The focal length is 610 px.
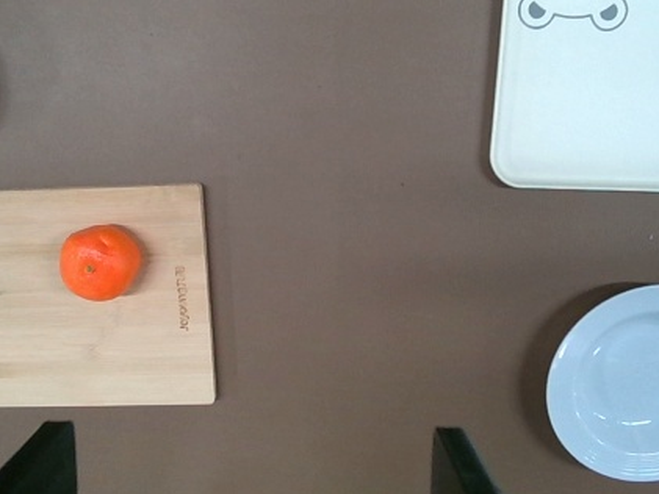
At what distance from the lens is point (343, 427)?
68.1 cm

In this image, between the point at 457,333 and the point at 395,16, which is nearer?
the point at 395,16

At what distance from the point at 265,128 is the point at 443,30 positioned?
7.82 inches

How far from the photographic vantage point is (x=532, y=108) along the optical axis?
1.997 feet

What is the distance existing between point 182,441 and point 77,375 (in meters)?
0.14

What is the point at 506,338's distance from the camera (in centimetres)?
66.7

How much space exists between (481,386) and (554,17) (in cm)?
38.8

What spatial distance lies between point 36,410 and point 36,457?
2.002 feet

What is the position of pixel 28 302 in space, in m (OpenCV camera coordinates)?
(-0.318, 0.059, 0.622)

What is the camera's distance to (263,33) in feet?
1.92

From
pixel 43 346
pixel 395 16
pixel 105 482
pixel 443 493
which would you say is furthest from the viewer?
pixel 105 482

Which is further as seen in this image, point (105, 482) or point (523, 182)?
point (105, 482)

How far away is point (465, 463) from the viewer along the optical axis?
0.434 feet

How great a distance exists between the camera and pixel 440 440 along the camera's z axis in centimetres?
14.2

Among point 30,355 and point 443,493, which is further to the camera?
point 30,355

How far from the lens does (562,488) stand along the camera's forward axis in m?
0.71

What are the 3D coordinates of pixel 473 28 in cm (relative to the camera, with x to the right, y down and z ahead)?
(13.9, -21.2, 59.2)

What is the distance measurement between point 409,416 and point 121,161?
414 millimetres

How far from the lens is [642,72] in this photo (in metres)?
0.61

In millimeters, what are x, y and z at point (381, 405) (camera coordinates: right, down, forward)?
(56, 175, 677)

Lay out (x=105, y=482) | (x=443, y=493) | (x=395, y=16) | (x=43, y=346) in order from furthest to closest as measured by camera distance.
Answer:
(x=105, y=482)
(x=43, y=346)
(x=395, y=16)
(x=443, y=493)

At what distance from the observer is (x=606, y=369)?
0.67 metres

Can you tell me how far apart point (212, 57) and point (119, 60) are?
92 millimetres
